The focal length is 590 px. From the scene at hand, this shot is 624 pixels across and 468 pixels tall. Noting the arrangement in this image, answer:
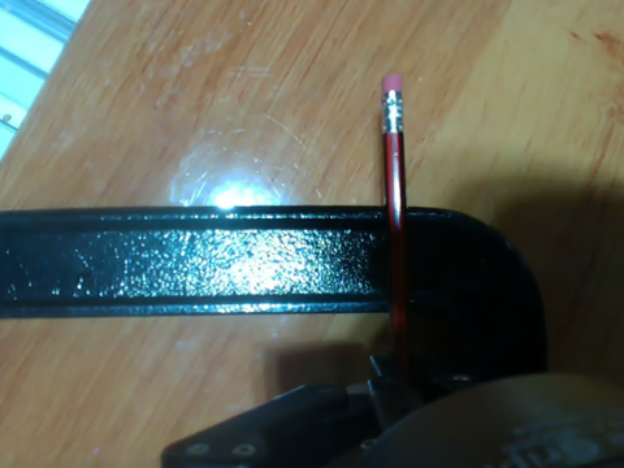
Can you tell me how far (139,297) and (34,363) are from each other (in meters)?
0.059

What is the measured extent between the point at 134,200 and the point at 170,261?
0.034m

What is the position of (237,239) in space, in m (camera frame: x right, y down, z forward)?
(-0.032, 0.003, 0.254)

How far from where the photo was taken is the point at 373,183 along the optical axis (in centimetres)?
26.7

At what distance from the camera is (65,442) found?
263 millimetres

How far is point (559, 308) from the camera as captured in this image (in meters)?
0.269

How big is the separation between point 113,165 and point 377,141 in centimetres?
11.9

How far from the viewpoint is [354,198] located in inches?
10.49

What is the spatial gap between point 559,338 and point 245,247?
148 mm

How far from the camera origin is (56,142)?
0.262m

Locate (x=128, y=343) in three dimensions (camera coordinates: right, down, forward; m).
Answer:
(-0.083, 0.049, 0.263)

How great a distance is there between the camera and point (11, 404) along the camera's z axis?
262 mm

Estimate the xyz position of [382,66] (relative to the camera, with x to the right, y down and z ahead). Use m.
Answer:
(0.032, -0.075, 0.266)

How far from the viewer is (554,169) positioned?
0.269 metres

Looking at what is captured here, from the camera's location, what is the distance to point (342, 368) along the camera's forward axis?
0.875ft

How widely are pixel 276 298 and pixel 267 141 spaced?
71mm

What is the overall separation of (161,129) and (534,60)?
171mm

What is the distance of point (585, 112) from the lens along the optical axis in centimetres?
26.9
